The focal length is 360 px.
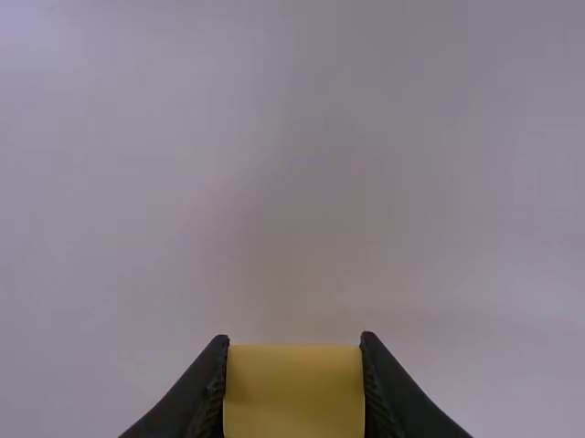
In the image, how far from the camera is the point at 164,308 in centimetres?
13.0

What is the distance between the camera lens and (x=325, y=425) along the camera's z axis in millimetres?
81

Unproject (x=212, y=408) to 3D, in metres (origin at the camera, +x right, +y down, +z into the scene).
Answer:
(-0.016, 0.037, 0.071)

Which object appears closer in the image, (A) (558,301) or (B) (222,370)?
(B) (222,370)

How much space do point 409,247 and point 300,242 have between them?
3.7 cm

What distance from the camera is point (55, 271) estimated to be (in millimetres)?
127

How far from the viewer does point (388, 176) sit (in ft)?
0.374

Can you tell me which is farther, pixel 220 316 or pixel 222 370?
pixel 220 316

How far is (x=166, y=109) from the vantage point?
0.109 m

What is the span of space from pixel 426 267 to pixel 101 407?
5.49 inches

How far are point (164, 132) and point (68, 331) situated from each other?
86 mm

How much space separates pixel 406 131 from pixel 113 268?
0.109 m

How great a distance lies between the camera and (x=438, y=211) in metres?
0.117

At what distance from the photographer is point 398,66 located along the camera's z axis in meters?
0.104

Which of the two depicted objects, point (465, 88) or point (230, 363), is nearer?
point (230, 363)

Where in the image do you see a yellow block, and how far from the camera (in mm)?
(295, 392), 82 mm

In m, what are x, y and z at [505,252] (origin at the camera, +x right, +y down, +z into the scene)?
(0.072, 0.010, 0.121)

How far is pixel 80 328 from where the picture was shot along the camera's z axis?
13.4 centimetres
